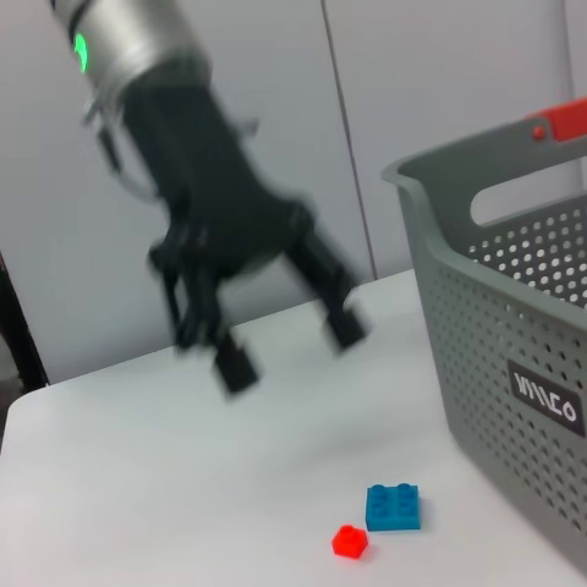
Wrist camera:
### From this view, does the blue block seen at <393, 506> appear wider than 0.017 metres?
yes

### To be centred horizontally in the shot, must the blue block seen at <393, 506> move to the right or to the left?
left

